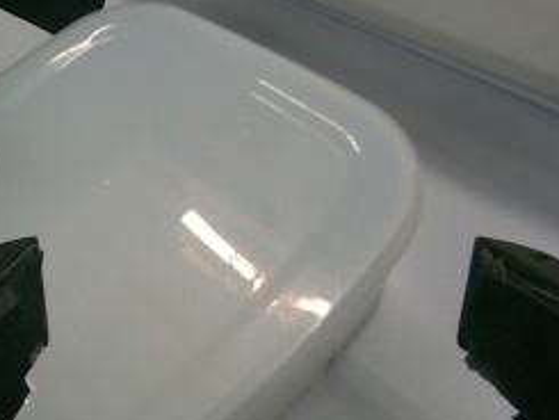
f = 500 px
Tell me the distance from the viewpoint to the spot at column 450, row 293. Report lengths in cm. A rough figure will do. 16 cm
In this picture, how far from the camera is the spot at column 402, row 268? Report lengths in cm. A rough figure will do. 17 cm
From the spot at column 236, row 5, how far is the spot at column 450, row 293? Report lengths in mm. 174 mm
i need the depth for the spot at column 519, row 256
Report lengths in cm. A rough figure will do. 9 cm
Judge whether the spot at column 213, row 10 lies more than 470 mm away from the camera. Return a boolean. False
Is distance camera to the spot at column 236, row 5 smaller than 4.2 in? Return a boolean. False
